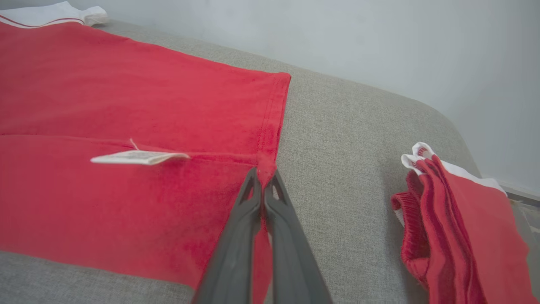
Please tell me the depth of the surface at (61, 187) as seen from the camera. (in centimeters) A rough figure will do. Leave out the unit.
14
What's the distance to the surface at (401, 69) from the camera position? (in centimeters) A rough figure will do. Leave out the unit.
42
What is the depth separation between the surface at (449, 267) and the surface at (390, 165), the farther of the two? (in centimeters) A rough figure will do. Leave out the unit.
9
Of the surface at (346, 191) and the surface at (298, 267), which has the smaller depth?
surface at (298, 267)
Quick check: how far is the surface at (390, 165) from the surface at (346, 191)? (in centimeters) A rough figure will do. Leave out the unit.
7
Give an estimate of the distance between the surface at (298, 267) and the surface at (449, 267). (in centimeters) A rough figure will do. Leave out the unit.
14
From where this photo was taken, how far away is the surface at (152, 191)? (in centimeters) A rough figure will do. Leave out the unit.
15
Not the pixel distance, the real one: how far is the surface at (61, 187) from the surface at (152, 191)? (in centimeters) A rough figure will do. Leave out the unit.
6
